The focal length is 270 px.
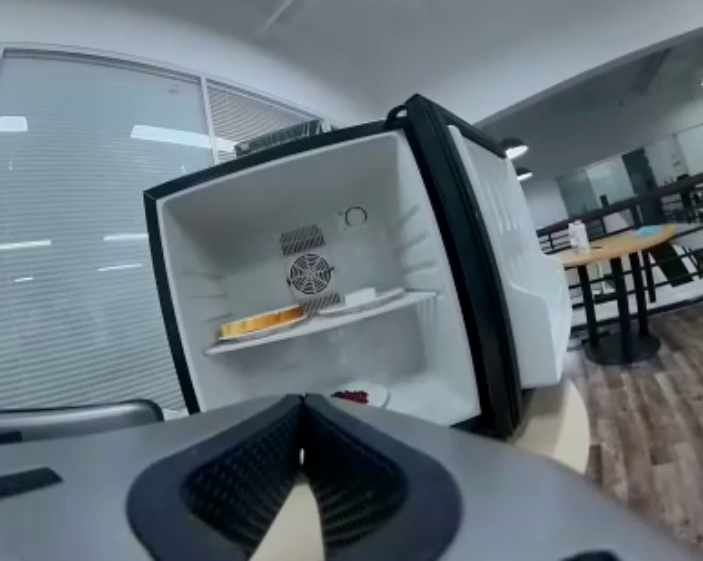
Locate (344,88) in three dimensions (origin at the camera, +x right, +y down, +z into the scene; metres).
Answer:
(-0.022, -2.072, 2.595)

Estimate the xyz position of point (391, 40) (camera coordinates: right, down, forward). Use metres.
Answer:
(0.513, -2.519, 2.360)

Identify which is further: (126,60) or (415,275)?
(126,60)

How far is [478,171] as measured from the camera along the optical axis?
42.6 centimetres

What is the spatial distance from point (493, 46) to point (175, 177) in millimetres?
3102

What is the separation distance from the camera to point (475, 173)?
0.344 meters

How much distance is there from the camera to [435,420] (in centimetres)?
37.3

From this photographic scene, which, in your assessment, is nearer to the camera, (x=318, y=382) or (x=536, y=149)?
(x=318, y=382)

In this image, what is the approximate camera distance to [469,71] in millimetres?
2360

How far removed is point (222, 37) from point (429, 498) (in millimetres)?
2474

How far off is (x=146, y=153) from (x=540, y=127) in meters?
4.345

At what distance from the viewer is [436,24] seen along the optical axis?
2.156 m

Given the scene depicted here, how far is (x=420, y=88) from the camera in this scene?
271.5 cm

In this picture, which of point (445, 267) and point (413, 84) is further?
point (413, 84)

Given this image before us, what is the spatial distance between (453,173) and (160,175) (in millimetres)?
1275

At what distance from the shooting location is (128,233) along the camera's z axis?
0.884 metres

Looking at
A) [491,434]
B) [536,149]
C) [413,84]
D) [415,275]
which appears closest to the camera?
[491,434]

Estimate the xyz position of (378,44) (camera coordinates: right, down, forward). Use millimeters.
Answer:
(377, -2503, 2395)

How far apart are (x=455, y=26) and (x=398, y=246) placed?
3.160 meters

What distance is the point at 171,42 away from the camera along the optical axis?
1.131m

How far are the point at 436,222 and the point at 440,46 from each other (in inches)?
128.65

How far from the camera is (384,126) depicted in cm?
37.0

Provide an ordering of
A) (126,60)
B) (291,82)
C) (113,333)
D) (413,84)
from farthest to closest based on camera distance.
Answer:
(413,84) → (291,82) → (126,60) → (113,333)
